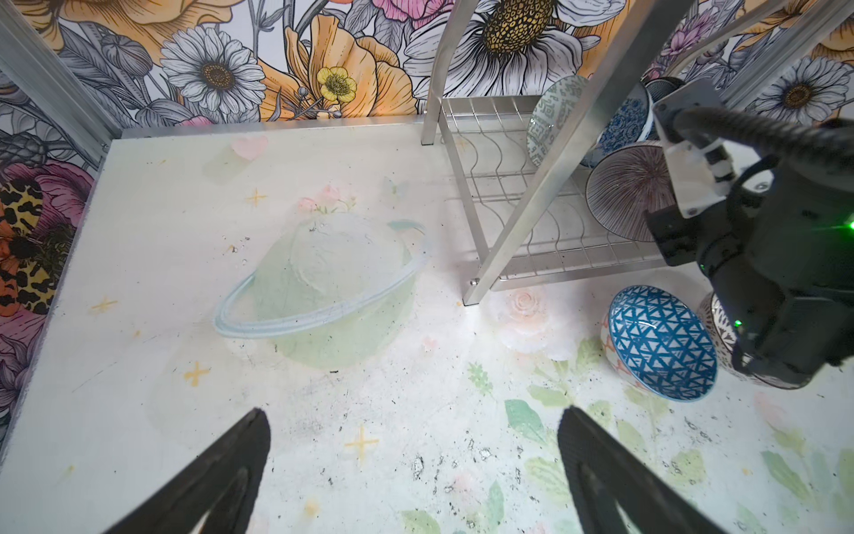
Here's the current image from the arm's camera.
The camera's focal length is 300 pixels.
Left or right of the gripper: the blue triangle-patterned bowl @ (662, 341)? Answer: Right.
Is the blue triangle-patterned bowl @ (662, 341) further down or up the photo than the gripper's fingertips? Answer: Up.
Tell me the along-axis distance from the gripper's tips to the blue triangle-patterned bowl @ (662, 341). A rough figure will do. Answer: 0.22 m.
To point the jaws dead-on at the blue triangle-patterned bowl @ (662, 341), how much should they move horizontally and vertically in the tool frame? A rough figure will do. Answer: Right: 0.30 m and down: 0.16 m.
